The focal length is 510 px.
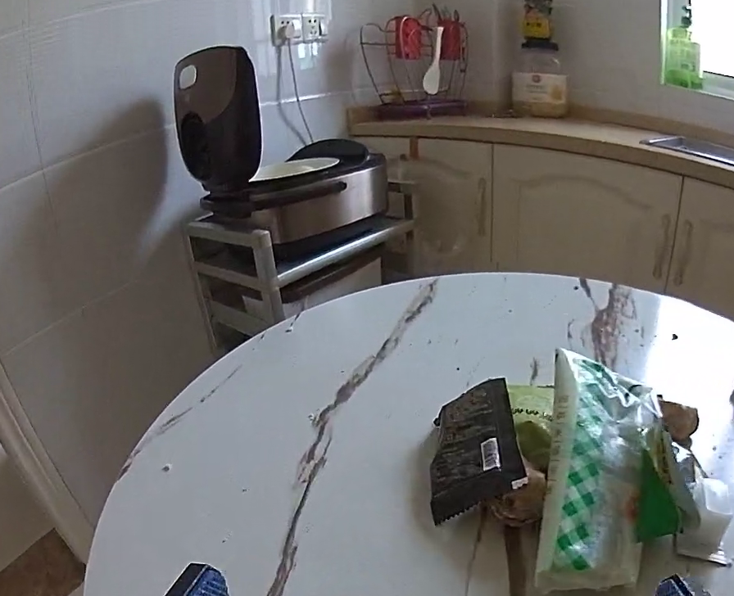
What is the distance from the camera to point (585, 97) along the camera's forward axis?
1.416 m

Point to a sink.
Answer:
(723, 155)

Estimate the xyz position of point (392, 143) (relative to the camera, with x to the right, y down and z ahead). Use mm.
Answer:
(56, -401, 1302)

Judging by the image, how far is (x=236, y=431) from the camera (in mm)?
342

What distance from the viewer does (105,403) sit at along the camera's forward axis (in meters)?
1.025

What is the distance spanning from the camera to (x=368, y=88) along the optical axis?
1.375 meters

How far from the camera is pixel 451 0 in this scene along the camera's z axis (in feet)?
4.575

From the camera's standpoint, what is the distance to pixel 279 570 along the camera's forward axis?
0.230m

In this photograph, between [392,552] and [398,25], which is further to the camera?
[398,25]

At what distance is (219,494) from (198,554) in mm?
46

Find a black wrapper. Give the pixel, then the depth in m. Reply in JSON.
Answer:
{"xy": [478, 458], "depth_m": 0.257}

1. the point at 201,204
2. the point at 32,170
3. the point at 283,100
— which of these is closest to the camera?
the point at 32,170

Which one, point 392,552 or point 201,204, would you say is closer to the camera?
point 392,552

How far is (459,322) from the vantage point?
0.448 metres

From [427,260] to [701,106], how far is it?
919 mm

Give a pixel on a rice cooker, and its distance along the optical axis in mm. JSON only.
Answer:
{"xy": [305, 184], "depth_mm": 961}

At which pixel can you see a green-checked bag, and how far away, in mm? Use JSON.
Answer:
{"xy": [592, 495], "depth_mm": 206}

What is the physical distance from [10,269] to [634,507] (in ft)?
3.384

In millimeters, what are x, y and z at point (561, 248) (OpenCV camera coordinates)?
(415, -122, 1082)

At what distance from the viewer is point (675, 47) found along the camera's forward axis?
1.194 metres

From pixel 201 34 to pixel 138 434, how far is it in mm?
903
